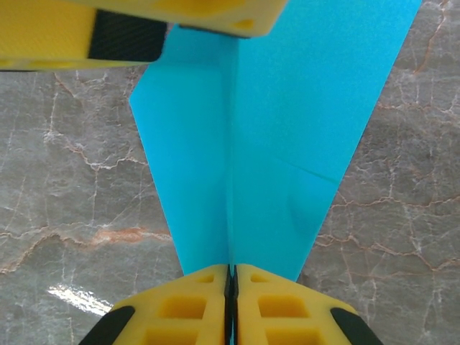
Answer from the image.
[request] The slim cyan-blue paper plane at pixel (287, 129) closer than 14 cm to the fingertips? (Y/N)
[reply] Y
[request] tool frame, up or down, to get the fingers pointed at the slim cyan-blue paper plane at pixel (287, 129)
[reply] up
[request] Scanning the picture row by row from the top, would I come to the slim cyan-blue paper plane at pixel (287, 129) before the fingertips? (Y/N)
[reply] Y
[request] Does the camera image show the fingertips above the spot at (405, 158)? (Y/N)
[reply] N
